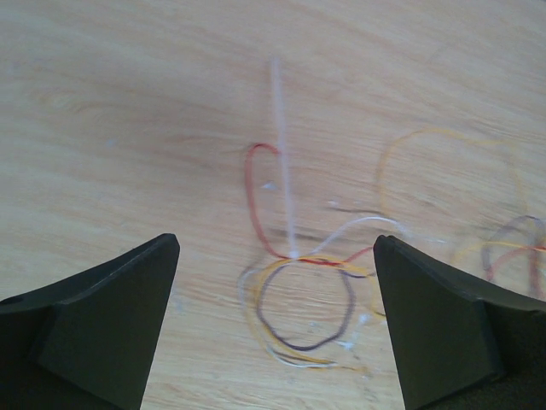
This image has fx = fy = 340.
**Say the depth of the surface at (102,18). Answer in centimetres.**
That's 30.6 centimetres.

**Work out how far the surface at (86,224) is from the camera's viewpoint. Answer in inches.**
10.5 inches or so.

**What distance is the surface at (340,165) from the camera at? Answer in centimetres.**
Approximately 34.4 centimetres.

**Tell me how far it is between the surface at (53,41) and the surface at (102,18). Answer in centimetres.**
The distance is about 4.8 centimetres.

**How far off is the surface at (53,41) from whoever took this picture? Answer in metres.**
Maybe 0.289 metres.

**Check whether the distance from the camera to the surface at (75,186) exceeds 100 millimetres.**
Yes.

